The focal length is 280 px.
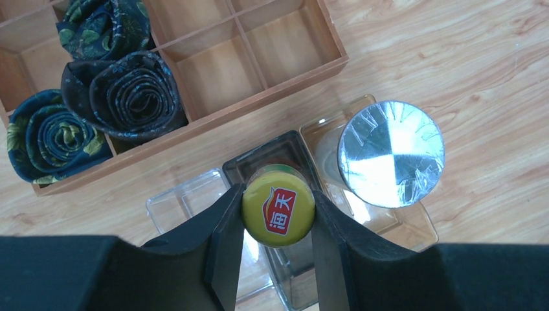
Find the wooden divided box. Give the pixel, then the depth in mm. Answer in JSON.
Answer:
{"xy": [213, 71], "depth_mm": 326}

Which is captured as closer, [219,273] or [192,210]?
[219,273]

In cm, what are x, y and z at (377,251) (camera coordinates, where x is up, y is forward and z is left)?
(-2.3, 6.9, -2.4)

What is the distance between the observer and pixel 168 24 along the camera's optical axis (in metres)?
0.32

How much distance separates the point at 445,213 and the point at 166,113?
0.34 metres

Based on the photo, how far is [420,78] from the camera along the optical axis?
1.094 ft

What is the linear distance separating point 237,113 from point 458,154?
0.27 metres

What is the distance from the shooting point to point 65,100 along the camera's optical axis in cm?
24.8

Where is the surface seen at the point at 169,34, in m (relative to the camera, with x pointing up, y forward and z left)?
(0.145, 0.324, 0.129)

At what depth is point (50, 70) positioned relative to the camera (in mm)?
322

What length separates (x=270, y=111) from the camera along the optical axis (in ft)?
1.08

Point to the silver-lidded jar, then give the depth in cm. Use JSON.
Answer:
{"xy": [391, 153], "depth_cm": 17.5}

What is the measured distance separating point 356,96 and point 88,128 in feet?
0.97

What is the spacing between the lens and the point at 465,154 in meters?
0.34

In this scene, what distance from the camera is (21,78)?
314 millimetres

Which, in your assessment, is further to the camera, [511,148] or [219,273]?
[511,148]

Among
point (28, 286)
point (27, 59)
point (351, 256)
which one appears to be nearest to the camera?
point (28, 286)

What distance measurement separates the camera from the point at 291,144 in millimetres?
265

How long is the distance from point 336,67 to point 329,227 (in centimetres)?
23.3
